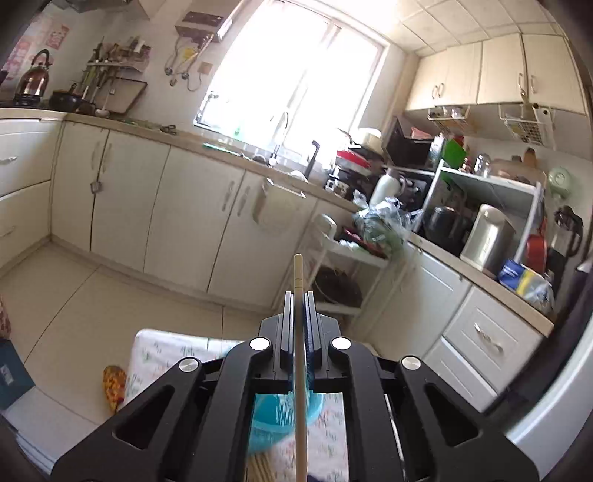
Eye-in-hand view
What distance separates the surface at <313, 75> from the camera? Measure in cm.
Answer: 138.8 cm
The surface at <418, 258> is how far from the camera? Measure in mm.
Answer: 875 mm
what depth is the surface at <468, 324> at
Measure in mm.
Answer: 566 mm
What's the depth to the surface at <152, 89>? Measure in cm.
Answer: 107.9 cm
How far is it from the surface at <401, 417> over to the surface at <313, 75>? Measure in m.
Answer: 1.873 m
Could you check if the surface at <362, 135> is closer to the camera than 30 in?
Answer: No
